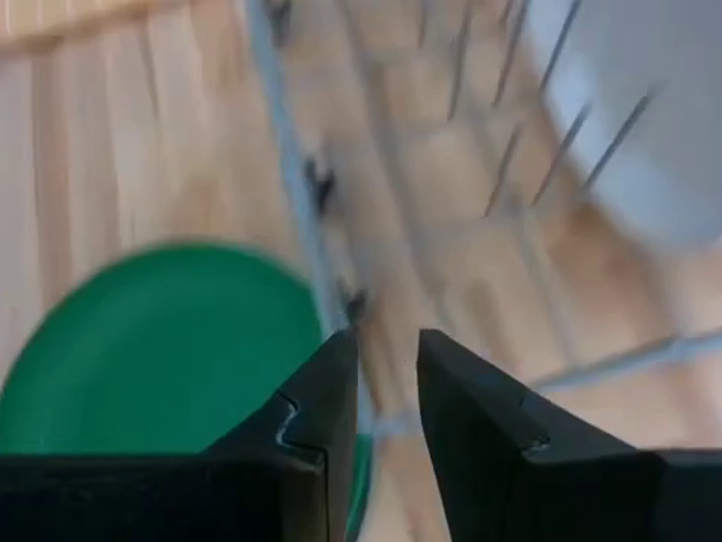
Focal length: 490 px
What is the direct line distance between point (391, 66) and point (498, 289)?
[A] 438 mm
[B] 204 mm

B

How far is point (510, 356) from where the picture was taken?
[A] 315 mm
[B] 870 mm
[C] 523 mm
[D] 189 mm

A

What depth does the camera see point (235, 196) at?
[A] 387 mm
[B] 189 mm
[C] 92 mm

A

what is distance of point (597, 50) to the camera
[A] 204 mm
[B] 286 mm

B

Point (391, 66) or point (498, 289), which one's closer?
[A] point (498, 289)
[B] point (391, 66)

A

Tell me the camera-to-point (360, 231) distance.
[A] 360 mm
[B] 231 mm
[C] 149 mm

A

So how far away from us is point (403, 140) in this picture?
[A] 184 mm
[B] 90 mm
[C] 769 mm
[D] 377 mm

D

